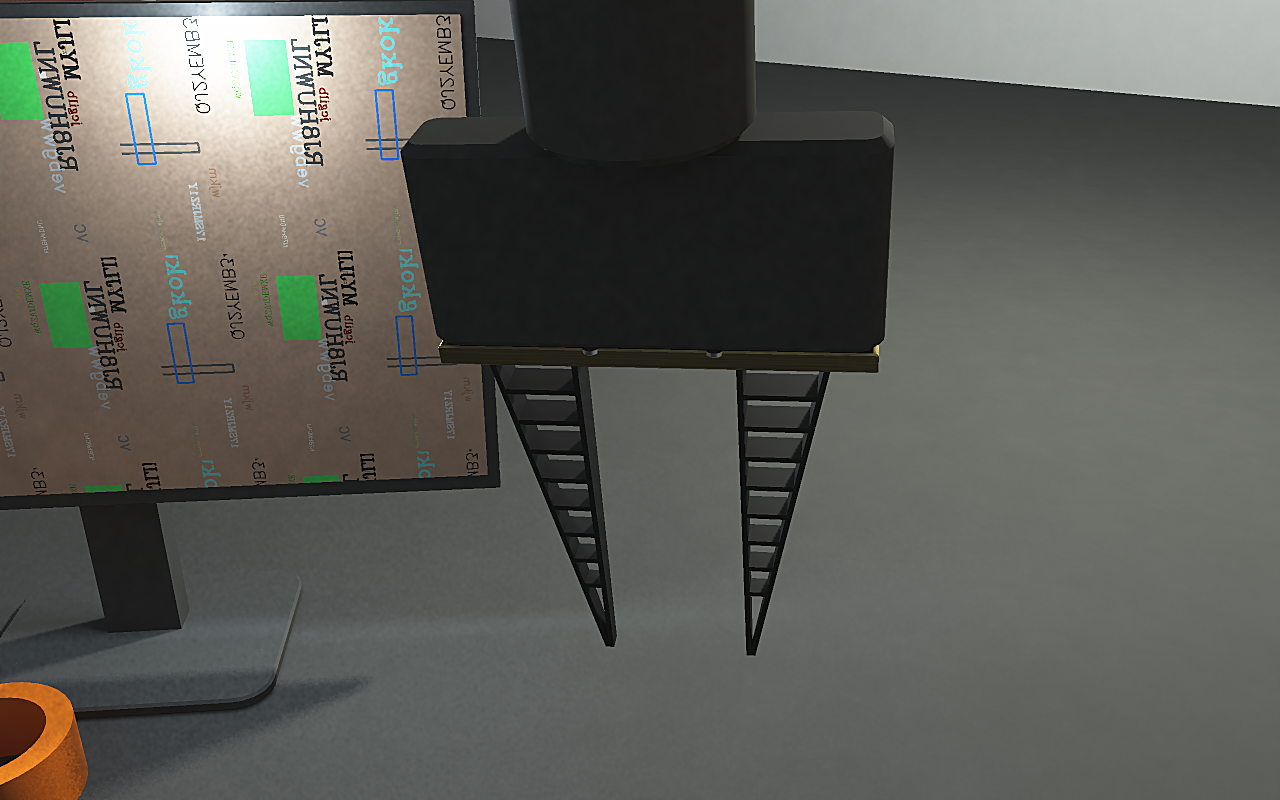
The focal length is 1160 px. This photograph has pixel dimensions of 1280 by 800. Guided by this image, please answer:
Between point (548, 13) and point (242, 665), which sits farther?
point (242, 665)

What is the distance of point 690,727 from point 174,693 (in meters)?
0.370

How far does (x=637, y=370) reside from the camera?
4.561 ft

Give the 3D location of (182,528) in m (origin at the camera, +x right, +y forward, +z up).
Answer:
(-0.417, 1.057, -0.117)

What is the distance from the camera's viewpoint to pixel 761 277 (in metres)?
0.293

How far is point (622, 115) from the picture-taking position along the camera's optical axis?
0.258m

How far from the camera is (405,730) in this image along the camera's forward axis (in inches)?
31.92

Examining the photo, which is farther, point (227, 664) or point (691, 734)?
point (227, 664)

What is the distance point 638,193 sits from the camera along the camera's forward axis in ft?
0.937

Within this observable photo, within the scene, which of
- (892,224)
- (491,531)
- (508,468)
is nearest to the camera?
(491,531)

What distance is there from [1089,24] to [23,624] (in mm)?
2995

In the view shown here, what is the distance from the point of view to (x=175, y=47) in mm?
715

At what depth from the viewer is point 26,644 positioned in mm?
883

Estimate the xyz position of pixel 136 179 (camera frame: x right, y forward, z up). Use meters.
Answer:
(-0.324, 0.746, 0.142)

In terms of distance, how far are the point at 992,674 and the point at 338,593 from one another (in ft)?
1.724

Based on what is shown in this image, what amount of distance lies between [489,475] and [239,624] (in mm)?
239

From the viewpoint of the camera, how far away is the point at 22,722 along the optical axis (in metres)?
0.776
